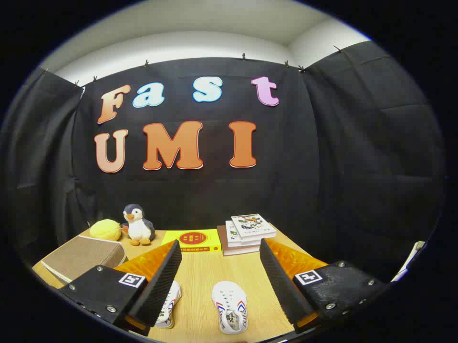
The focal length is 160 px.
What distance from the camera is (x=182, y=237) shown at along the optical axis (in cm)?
63.0

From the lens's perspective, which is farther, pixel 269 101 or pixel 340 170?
pixel 269 101

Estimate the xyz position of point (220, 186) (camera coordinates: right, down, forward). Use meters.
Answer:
(-0.049, 0.098, 0.919)

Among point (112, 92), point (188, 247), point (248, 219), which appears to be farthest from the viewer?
point (112, 92)

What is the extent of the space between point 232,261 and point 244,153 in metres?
0.674

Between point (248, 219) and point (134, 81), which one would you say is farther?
point (134, 81)

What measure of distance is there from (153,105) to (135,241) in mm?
918

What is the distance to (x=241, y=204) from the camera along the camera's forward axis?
937 mm

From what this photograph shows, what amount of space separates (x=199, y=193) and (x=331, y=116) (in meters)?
1.058

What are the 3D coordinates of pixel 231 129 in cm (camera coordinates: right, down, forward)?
(1.8, -29.2, 91.4)

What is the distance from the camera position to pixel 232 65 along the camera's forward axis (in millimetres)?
892

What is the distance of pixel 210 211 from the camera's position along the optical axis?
91.4 cm

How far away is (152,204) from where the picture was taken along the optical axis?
86.9cm

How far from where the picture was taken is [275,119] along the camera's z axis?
37.31 inches

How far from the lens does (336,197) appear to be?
2.751 feet

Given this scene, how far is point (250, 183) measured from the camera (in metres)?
0.942

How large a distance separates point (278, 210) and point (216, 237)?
500 millimetres
